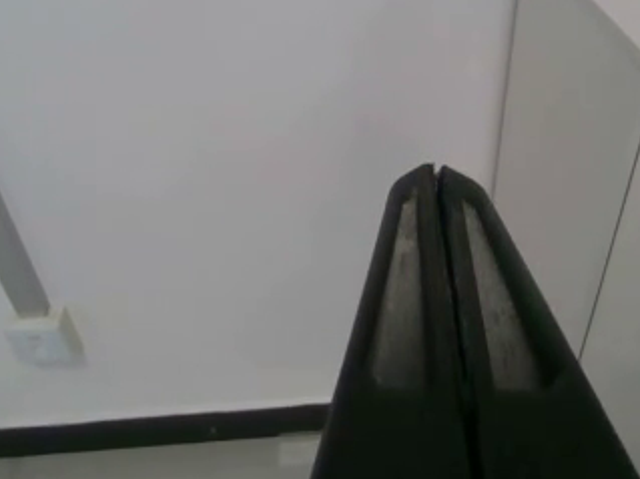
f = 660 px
[INFO] point column 245, row 421 z distance from camera: 114.3 centimeters
[INFO] point column 269, row 369 z distance from camera: 107.5 centimeters
[INFO] point column 546, row 221 distance to camera: 62.7 centimeters
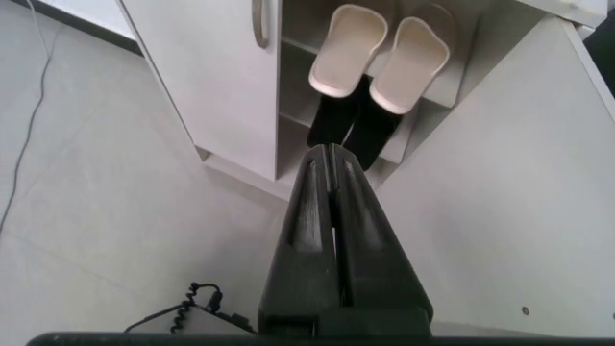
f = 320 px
[INFO] point column 89, row 256 z distance from camera: 104.8 centimeters
[INFO] point column 91, row 280 z distance from camera: 102.2 centimeters
[INFO] point column 60, row 271 distance to camera: 103.0 centimeters
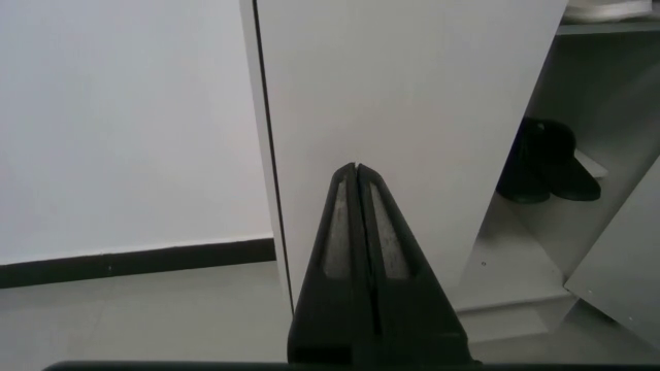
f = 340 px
[INFO] point column 406, row 108 z distance from camera: 31.7 centimeters
[INFO] the black slippers at pixel column 546, row 164 z distance from camera: 52.8 centimeters
[INFO] point column 306, row 94 distance to camera: 29.2 centimeters
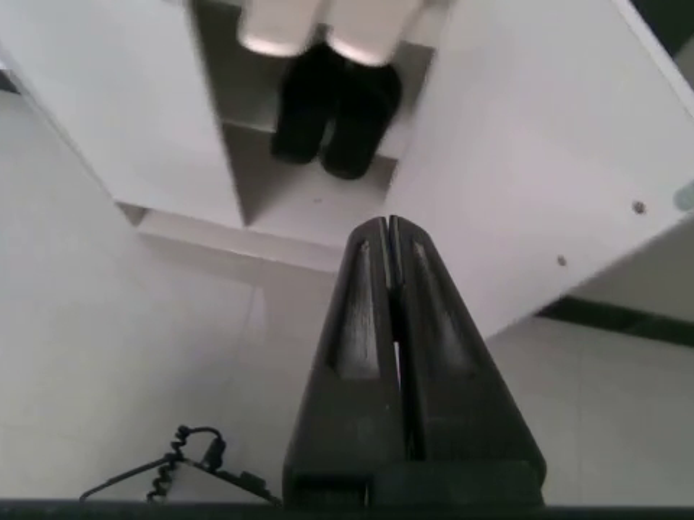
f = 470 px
[INFO] point column 223, row 338 z distance from camera: 110.1 centimeters
[INFO] point column 172, row 344 z distance from camera: 109.0 centimeters
[INFO] point column 175, row 435 distance to camera: 102.9 centimeters
